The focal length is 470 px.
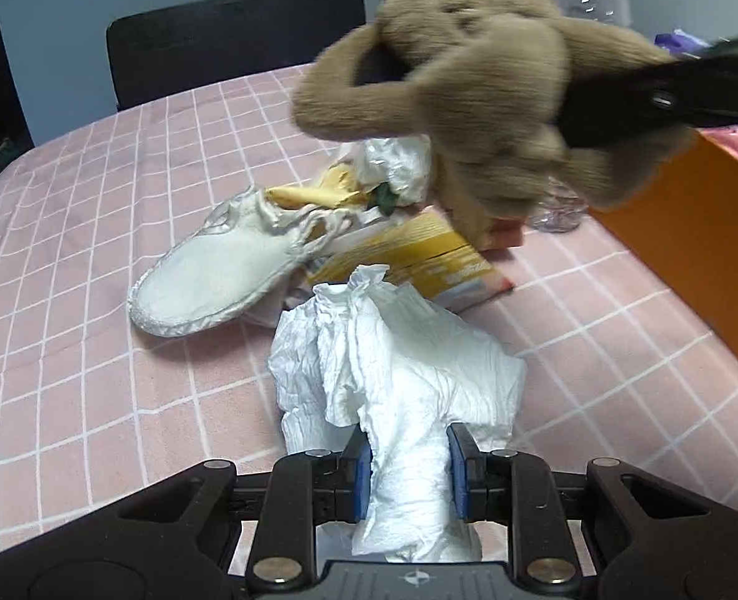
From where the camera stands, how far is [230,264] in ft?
0.938

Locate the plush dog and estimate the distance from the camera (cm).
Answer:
(475, 75), 10.4 cm

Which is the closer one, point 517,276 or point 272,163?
point 517,276

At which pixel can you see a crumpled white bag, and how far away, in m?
[395,162], 0.304 m

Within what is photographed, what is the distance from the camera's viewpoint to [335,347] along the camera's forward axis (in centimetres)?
14.7

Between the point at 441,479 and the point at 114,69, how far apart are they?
69.8 cm

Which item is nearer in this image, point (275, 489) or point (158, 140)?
point (275, 489)

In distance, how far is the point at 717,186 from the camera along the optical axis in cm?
22.3

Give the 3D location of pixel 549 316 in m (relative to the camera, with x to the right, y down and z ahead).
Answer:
(0.110, 0.010, 0.271)

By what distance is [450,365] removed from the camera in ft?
0.481

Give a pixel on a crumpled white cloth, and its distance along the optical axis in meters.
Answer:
[401, 362], 0.140 meters

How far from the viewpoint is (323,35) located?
633 mm

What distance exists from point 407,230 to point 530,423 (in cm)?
13.8

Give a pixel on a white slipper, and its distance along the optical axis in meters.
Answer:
(219, 269), 0.282 meters

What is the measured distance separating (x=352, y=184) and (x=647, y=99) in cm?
25.8

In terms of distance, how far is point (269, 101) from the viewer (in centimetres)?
51.1

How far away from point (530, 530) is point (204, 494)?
0.058 metres

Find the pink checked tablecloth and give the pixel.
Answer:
[57, 343]

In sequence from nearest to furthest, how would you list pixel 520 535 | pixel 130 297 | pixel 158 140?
pixel 520 535 → pixel 130 297 → pixel 158 140

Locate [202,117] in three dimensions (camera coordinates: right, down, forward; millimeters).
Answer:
(-198, -213, 493)

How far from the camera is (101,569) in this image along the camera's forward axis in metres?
0.050

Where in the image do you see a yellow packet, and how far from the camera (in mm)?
(414, 255), 275 mm

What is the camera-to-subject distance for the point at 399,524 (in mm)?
113
